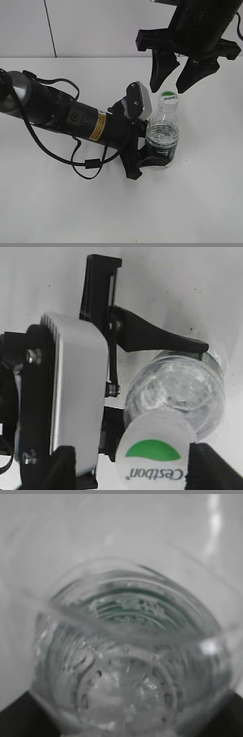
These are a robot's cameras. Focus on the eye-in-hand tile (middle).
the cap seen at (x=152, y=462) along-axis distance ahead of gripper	0.01 m
